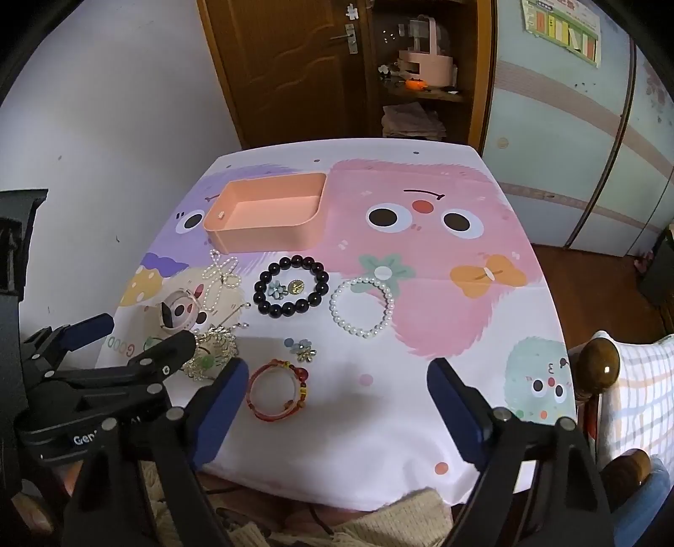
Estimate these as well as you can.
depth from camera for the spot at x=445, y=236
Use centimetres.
I'd say 33.1 centimetres.
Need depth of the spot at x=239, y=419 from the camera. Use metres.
Its depth is about 0.221 metres.
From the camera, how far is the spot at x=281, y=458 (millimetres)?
About 197 millimetres.
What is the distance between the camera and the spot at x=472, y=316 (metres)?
0.258 metres.
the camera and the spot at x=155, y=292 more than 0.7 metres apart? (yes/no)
No.
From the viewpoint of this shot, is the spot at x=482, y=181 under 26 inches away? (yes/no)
Yes.
